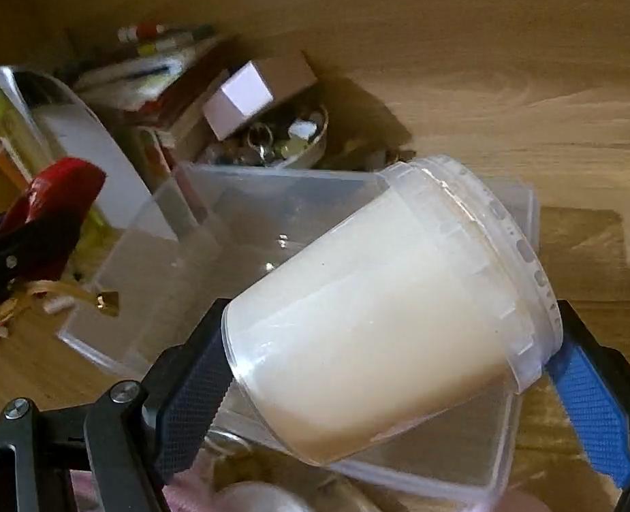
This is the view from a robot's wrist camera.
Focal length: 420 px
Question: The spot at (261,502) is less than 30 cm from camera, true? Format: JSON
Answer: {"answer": true}

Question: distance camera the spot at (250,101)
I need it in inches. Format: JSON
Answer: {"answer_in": 12}

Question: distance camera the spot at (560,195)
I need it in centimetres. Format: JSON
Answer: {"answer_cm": 27}

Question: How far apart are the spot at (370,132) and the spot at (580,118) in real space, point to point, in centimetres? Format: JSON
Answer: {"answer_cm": 18}

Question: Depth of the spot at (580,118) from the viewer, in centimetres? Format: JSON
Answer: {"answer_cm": 27}

